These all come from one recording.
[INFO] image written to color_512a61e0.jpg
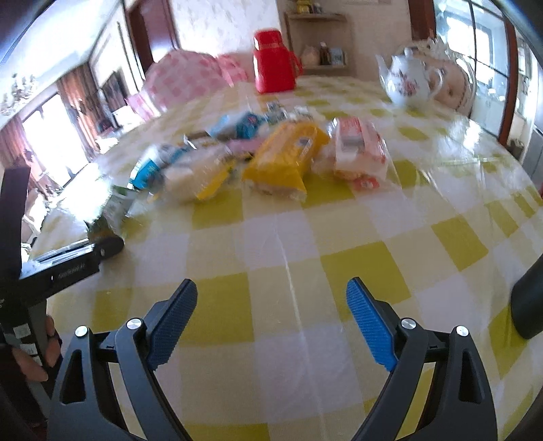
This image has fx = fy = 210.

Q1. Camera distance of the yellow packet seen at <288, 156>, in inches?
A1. 7.5

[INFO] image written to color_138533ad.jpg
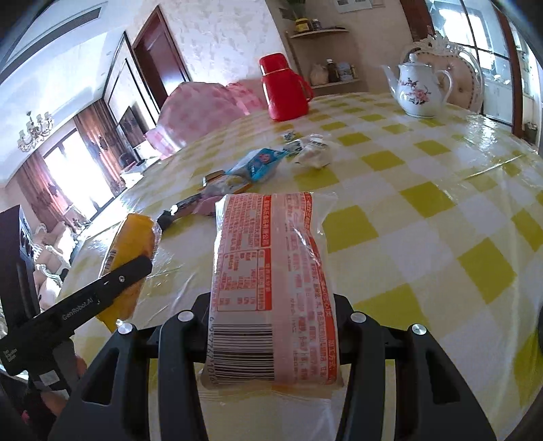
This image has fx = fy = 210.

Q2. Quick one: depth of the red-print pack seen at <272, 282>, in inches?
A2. 2.9

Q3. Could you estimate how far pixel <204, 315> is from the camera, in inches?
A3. 2.9

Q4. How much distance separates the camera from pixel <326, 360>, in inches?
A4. 2.2

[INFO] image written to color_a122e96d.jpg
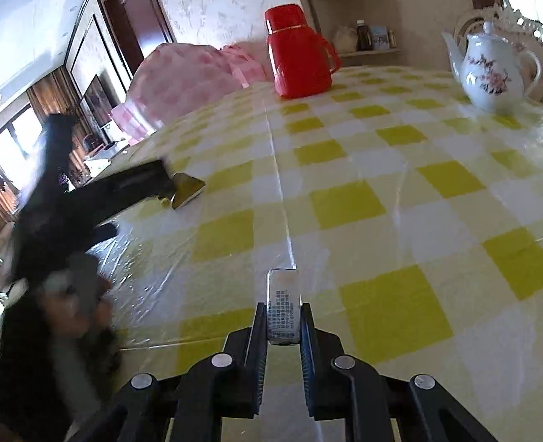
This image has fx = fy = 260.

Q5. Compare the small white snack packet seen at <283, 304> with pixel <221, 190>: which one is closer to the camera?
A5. small white snack packet seen at <283, 304>

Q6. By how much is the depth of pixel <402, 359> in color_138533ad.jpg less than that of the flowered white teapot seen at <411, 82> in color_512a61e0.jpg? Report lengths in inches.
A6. 10.7

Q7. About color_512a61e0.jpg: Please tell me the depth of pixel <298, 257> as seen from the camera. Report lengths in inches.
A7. 6.2

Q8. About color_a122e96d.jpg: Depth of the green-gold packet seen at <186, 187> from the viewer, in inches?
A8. 11.8

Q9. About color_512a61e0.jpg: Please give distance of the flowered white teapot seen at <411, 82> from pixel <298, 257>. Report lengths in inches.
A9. 20.0

